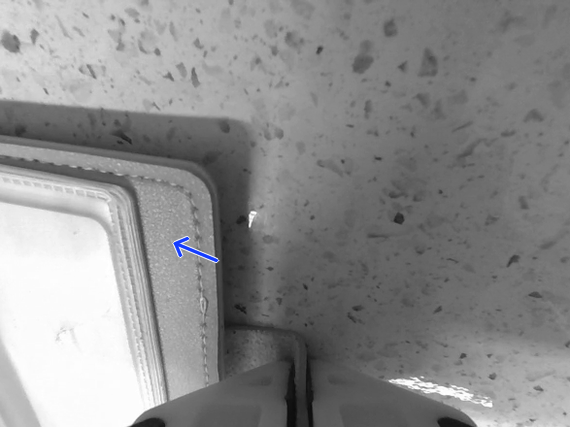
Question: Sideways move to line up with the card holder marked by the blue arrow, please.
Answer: 2.4 cm left

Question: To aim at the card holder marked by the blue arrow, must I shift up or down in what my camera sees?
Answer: Up

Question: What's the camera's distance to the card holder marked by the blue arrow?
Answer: Around 7.4 cm

